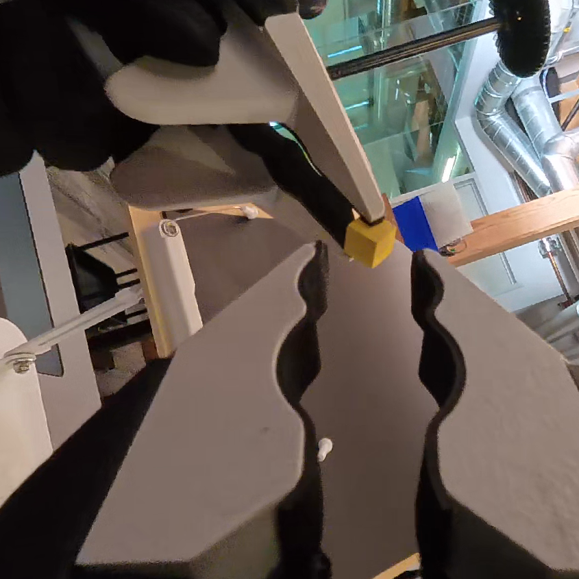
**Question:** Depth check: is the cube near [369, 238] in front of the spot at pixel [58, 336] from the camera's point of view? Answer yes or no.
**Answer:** yes

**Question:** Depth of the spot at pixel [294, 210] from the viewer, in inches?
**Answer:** 7.2

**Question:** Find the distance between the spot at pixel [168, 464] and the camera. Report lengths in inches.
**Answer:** 3.1

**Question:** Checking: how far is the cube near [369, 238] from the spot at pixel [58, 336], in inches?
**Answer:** 13.7

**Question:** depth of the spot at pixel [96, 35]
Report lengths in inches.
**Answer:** 6.7

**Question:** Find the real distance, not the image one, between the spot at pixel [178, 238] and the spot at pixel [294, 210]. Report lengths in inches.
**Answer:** 8.5

